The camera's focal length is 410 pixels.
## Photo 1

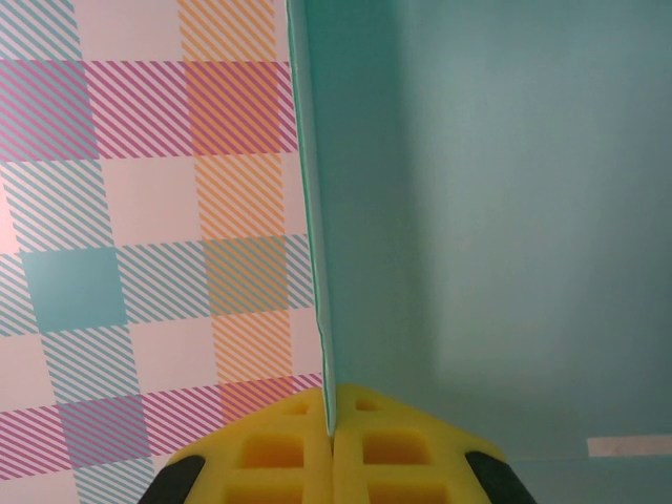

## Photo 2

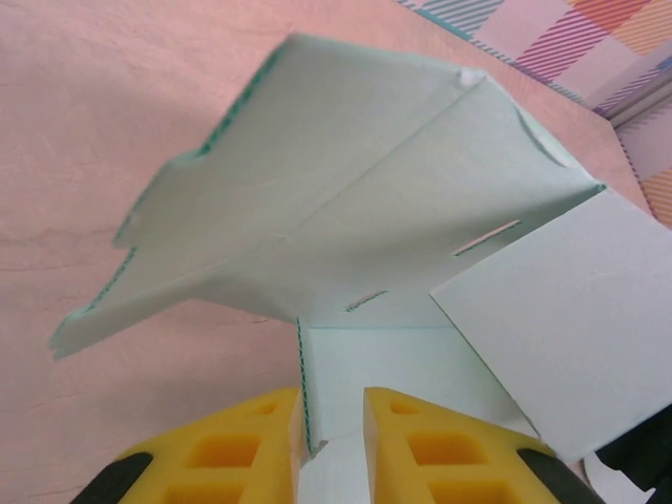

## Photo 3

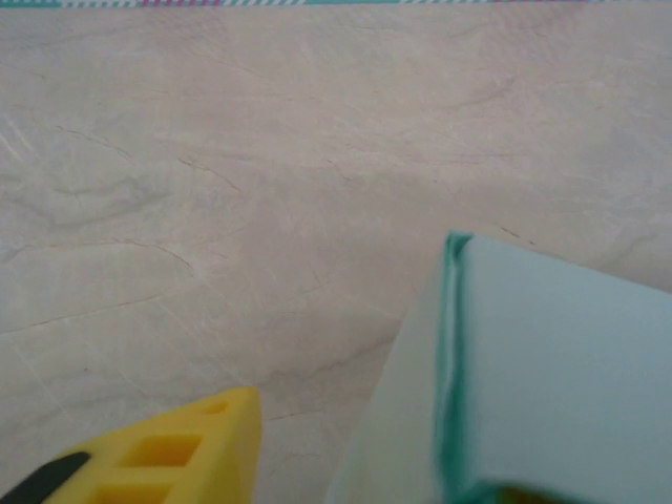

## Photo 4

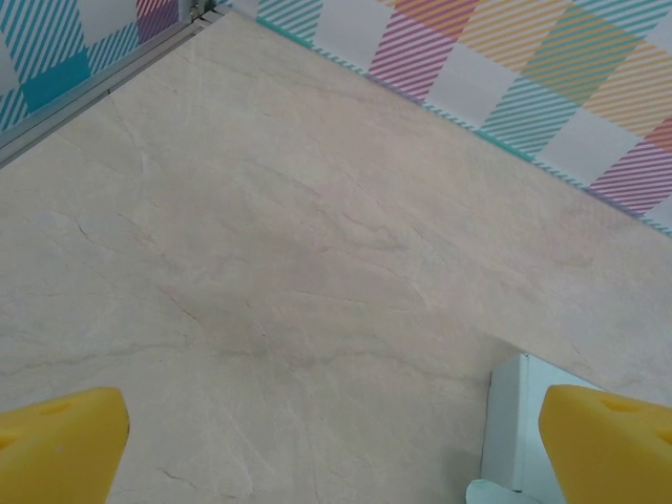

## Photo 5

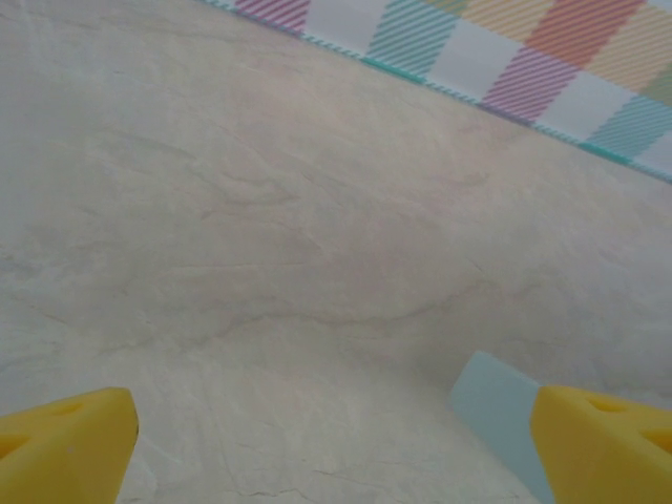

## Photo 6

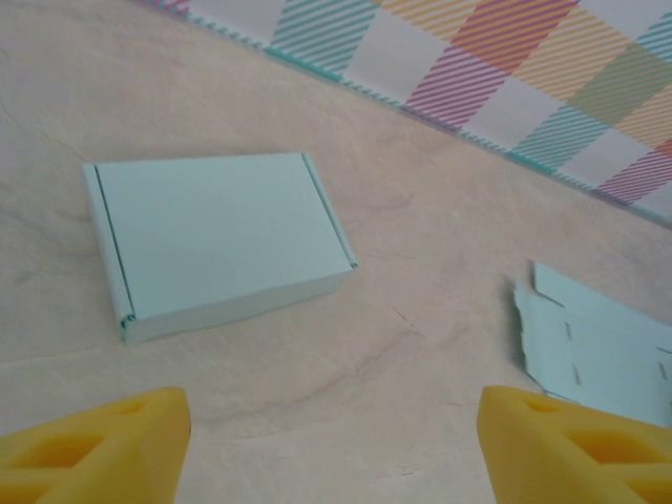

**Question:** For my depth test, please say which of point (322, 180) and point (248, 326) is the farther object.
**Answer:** point (322, 180)

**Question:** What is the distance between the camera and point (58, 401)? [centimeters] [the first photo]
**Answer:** 44.5

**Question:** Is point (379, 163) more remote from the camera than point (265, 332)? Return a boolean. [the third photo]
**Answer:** True

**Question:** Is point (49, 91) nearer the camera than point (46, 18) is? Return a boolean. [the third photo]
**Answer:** True

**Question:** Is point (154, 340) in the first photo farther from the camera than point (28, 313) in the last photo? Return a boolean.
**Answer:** True

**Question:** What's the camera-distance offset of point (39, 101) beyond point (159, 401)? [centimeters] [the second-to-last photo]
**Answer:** 8.4

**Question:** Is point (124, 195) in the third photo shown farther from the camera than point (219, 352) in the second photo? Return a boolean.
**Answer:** True

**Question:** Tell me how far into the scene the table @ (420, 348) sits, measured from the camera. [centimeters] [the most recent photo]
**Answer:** 33.2

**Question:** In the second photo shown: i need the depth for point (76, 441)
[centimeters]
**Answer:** 16.1

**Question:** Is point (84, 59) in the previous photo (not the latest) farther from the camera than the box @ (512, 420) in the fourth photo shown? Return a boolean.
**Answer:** True

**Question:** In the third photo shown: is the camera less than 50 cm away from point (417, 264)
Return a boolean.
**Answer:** True

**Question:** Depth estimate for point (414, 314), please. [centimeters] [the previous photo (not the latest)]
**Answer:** 35.3

